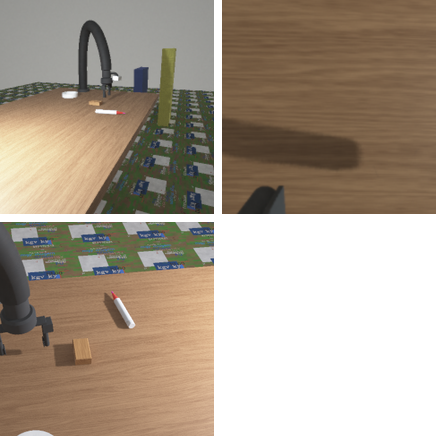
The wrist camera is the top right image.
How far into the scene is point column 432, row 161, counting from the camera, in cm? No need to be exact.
Around 12 centimetres.
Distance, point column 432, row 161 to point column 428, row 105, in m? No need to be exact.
My estimate is 0.03 metres.
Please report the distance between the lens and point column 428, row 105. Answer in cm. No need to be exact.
12 centimetres, roughly.
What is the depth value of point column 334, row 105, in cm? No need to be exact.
Approximately 12 centimetres.
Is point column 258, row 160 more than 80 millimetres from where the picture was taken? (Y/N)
Y
